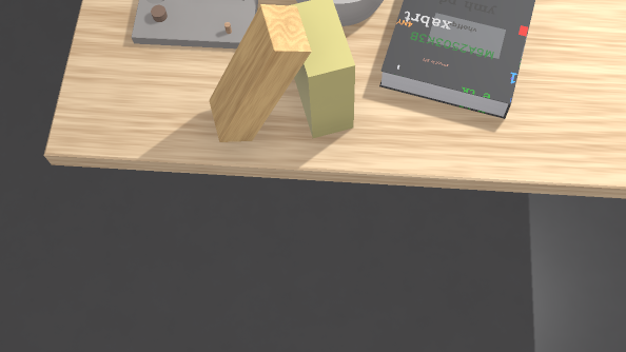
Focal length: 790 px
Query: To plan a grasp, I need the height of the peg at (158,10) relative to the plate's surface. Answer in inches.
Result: Around 0.4 inches
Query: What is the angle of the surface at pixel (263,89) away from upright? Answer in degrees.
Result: Around 0 degrees
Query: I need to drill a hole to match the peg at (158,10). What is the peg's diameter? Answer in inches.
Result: Around 0.7 inches
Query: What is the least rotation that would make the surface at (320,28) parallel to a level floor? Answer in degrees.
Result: Around 0 degrees
